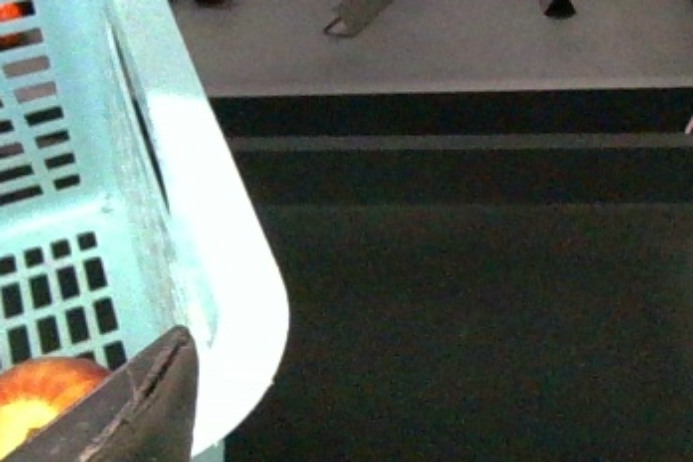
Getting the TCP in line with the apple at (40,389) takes 164 mm left and 146 mm down.
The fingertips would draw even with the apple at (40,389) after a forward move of 142 mm.
